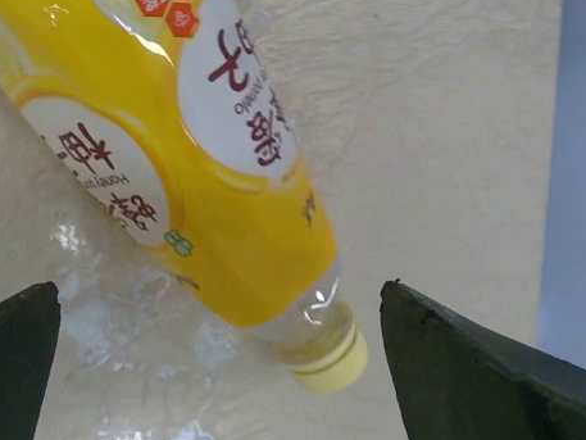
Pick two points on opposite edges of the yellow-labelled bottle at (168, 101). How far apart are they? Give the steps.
Actual size ≈ 5.9 cm
Edges: (74, 175), (249, 40)
Size in the image = √((249 − 74)² + (175 − 40)²) = 221 px
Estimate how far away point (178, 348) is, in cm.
20.5
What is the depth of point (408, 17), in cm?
23.5
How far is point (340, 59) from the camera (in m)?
0.22
